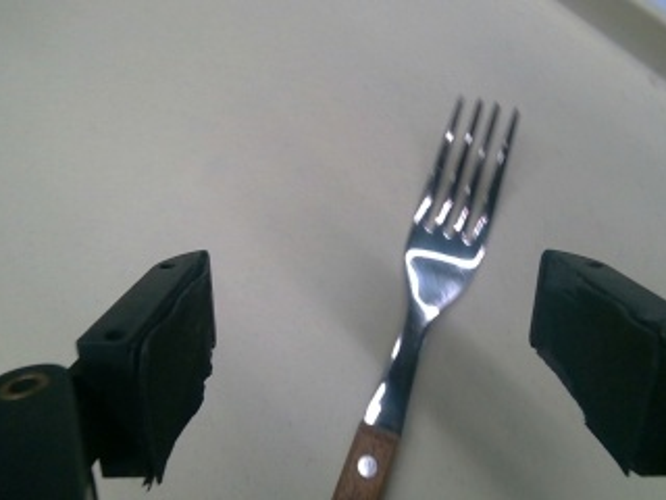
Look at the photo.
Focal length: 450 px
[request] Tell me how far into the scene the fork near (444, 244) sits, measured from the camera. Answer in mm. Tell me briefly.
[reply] The range from the camera to the fork near (444, 244) is 154 mm.
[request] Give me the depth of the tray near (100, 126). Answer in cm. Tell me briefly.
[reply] From the viewpoint of this photo, the tray near (100, 126) is 19.0 cm away.
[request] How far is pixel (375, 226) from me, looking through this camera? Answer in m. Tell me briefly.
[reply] The camera is separated from pixel (375, 226) by 0.159 m.
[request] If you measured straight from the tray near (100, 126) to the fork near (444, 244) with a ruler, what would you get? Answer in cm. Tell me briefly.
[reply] The fork near (444, 244) lies at a distance from the tray near (100, 126) of about 14.9 cm.
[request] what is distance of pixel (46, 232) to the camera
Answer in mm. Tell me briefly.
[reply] Pixel (46, 232) appears at a camera distance of 187 mm.
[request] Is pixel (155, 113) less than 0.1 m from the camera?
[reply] no
